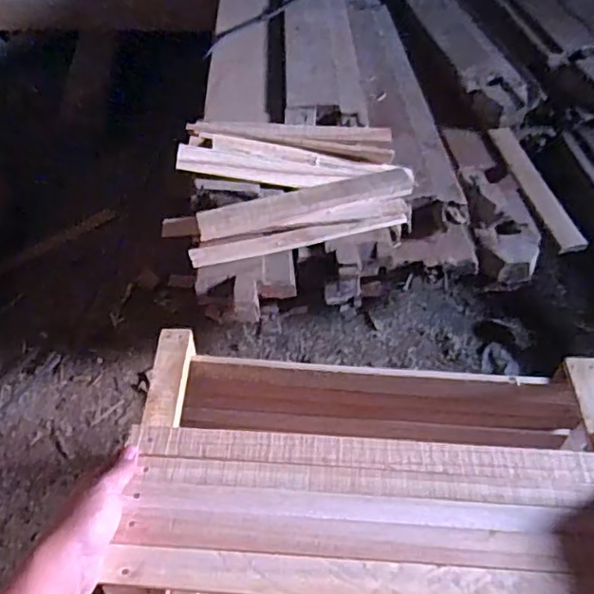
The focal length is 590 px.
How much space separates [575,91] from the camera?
1.209 metres

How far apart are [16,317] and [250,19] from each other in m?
0.730

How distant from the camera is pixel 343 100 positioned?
932 mm

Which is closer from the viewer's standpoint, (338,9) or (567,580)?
(567,580)

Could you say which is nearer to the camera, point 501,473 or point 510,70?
point 501,473

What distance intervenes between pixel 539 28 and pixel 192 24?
84.9 centimetres

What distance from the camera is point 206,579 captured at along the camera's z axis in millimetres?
519

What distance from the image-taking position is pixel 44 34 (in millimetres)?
1545

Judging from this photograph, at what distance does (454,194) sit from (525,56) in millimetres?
589

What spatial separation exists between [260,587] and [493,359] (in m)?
0.720

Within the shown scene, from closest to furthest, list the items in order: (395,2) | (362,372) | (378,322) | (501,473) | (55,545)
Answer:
(55,545) < (501,473) < (362,372) < (378,322) < (395,2)

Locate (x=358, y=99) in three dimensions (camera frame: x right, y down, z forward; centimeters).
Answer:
(9.8, -31.6, 93.9)

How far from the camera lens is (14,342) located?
3.619 feet

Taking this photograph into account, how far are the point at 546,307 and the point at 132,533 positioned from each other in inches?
38.66

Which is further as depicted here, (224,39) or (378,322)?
(378,322)

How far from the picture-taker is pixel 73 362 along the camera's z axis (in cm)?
108.4

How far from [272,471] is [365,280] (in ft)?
1.282

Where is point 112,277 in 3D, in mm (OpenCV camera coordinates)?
(-372, -39, 1184)

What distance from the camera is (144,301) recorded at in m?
1.163

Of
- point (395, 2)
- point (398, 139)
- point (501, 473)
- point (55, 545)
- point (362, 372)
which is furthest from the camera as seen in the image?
point (395, 2)

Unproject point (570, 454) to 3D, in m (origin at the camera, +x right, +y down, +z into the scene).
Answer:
(0.278, 0.161, 0.597)

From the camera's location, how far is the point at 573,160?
3.987 ft

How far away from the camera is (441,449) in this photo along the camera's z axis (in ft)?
1.979
